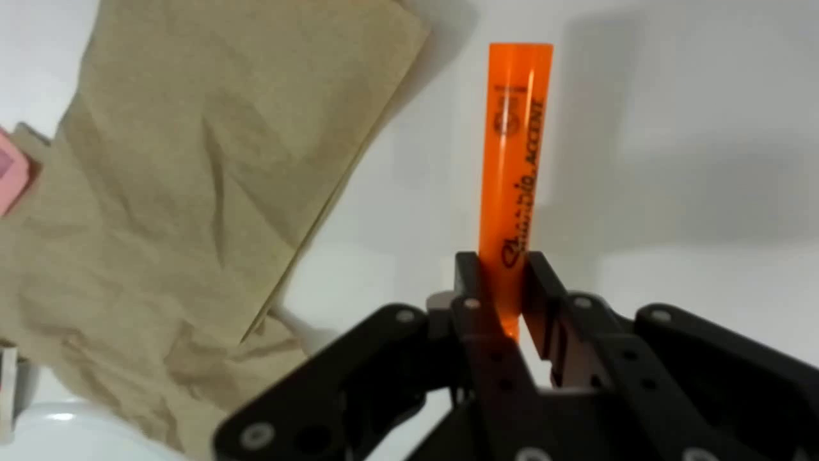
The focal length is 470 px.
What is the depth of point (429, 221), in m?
0.194
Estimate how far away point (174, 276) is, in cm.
20.3
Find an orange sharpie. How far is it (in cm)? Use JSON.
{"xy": [516, 153], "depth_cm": 13.3}
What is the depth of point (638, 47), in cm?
16.4
